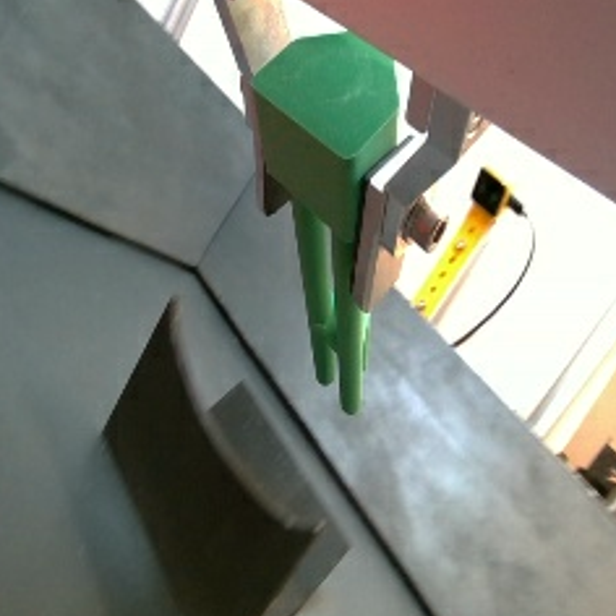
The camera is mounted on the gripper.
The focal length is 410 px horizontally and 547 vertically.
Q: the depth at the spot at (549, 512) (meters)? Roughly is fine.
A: Looks like 0.40 meters.
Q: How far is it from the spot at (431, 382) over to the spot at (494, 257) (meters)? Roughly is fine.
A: Estimated: 0.21 meters.
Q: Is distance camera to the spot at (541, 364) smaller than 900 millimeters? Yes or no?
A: yes
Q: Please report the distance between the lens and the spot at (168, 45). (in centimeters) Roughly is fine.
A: I'd estimate 49 centimeters.
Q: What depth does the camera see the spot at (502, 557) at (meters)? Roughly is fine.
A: Depth: 0.37 meters.
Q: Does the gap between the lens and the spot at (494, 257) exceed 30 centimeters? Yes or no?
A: yes
